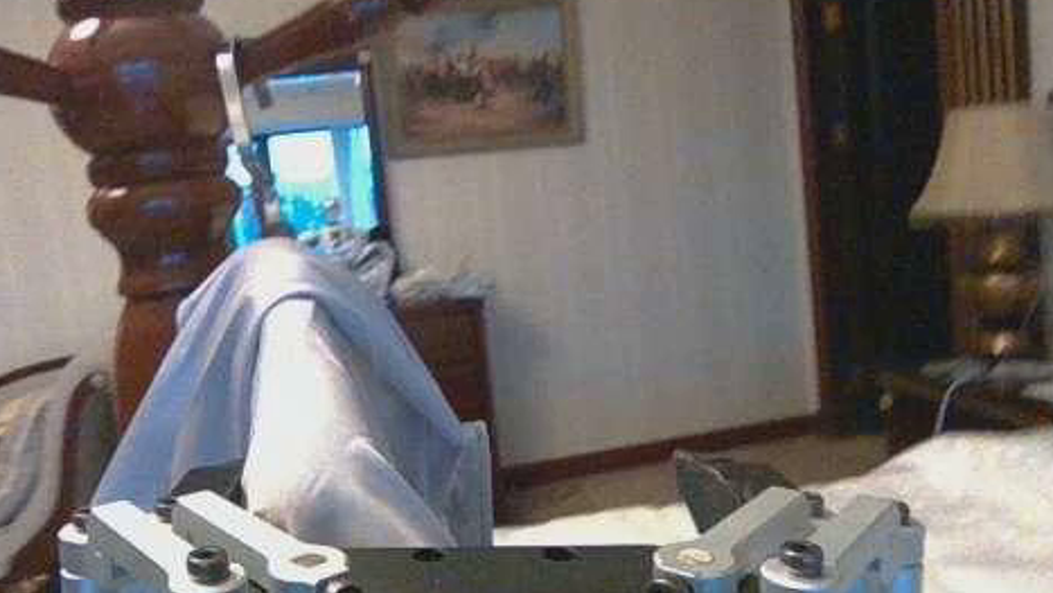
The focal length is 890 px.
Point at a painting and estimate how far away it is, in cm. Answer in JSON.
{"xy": [481, 73], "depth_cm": 354.8}
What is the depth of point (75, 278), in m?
3.326
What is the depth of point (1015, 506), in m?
1.576
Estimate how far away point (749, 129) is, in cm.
379.2
